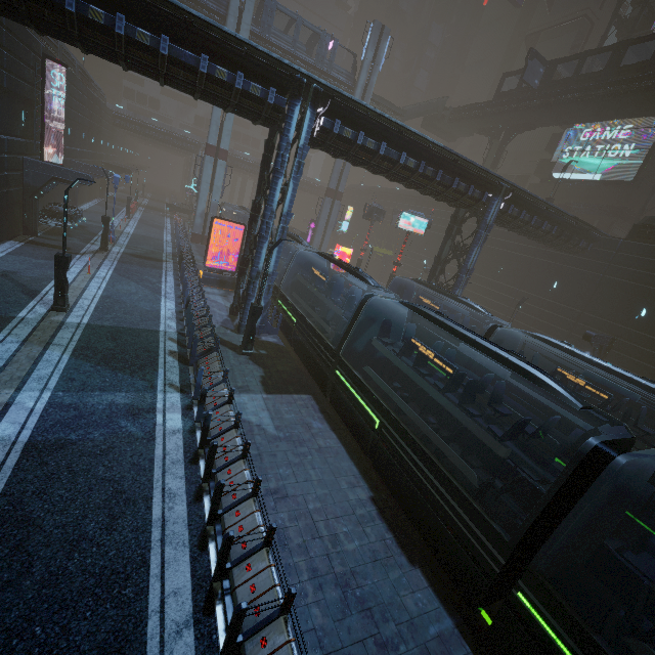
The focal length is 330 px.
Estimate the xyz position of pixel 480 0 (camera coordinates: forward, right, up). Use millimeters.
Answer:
(64688, 30221, 64586)

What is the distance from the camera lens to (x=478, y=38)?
194 ft

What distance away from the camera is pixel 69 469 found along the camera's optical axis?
7.65 metres

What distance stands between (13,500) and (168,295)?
14.5m

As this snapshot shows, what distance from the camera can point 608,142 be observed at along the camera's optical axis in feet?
117

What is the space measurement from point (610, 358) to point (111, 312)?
3353 cm

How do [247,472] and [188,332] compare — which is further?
[188,332]

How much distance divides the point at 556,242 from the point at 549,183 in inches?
852

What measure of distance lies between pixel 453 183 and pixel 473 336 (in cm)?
1330

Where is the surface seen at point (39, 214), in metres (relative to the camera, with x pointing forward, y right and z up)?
(22.66, -19.93, 7.82)

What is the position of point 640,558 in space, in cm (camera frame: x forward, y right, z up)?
(584, 558, -412)

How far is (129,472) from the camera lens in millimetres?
8039

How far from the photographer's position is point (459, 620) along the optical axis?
7066 millimetres

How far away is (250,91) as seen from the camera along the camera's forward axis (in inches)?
523

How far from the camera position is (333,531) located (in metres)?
8.16

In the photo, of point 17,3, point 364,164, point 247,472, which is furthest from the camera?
point 364,164

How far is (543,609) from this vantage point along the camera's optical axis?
594 cm

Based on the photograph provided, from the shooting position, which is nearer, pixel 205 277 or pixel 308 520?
pixel 308 520

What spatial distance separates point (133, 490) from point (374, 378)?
24.4 feet

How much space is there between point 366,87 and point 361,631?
44751 mm

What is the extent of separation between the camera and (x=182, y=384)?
12.0 meters

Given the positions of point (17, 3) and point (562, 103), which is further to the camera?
point (562, 103)

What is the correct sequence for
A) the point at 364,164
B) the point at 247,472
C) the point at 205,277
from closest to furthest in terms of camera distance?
the point at 247,472, the point at 364,164, the point at 205,277
